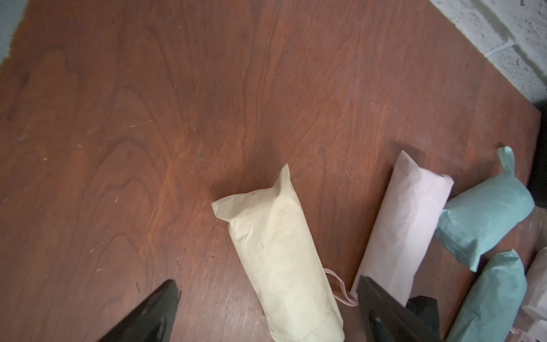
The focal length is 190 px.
end effector to the pink pouch @ (418,190) axial (centimetres) = 12.1
required lateral move for the pink pouch @ (418,190) = right
